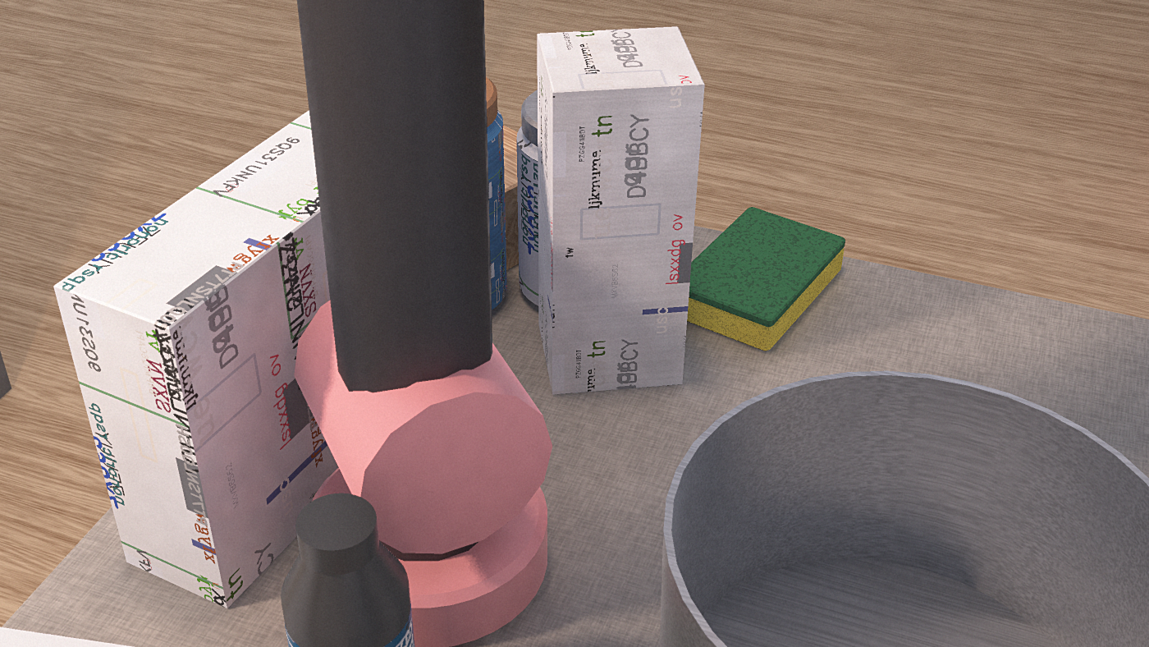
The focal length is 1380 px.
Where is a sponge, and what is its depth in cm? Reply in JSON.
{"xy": [761, 277], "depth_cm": 81.3}
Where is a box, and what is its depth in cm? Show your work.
Location: (615, 205)
Opposite edges: (620, 30), (622, 389)
Size in pixels = √((622 − 620)² + (389 − 30)²) = 359 px
True size ≈ 19.6 cm
Distance from the camera = focal length × true size / size in pixels = 1380 × 19.6 / 359 = 75.3 cm
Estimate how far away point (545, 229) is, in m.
0.733
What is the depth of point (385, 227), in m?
0.508
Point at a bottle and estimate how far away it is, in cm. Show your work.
Location: (345, 580)
Opposite edges: (290, 570), (405, 570)
Size in pixels = 405 − 290 = 115 px
True size ≈ 4.4 cm
Distance from the camera = focal length × true size / size in pixels = 1380 × 4.4 / 115 = 52.8 cm
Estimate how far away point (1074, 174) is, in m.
2.696
